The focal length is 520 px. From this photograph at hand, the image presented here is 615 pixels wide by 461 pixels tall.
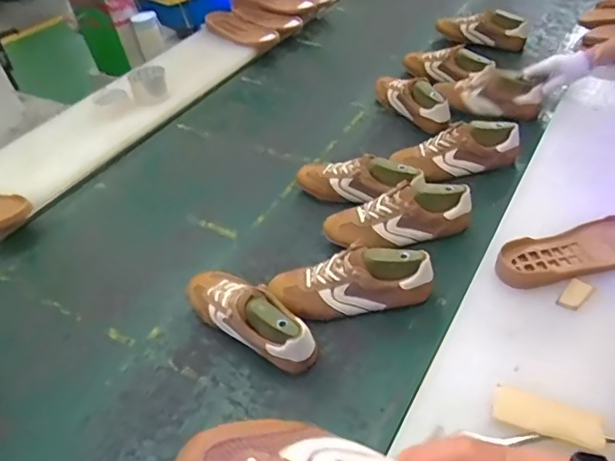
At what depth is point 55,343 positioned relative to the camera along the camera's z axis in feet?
2.812

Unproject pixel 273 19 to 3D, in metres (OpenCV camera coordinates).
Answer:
(-0.107, -0.668, 1.655)

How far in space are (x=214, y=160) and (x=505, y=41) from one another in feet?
2.889

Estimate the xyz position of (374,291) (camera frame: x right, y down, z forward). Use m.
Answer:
(0.103, 0.093, 0.789)

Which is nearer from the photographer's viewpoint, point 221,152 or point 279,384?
point 279,384

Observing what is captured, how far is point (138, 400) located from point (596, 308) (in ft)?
2.171

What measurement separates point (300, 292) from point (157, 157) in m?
0.614

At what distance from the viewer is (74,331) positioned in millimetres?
876

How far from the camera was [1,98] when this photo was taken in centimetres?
126.3

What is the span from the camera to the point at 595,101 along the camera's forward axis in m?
1.088

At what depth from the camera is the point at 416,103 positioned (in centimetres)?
116.2

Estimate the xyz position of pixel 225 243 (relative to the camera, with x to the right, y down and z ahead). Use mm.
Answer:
(-152, 25, 977)

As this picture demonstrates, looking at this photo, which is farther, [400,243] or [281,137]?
[281,137]

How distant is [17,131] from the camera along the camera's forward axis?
4.178ft

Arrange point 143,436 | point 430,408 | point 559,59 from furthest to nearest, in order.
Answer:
1. point 559,59
2. point 143,436
3. point 430,408

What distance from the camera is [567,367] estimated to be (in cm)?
64.6

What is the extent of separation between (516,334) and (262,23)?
1.308m

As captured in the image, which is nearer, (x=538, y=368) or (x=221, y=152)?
(x=538, y=368)

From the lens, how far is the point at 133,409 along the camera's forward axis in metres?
0.755

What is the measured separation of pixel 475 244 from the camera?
893mm

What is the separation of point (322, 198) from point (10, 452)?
2.119ft

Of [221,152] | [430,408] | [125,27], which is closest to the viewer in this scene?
[430,408]

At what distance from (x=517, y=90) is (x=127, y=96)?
3.138ft
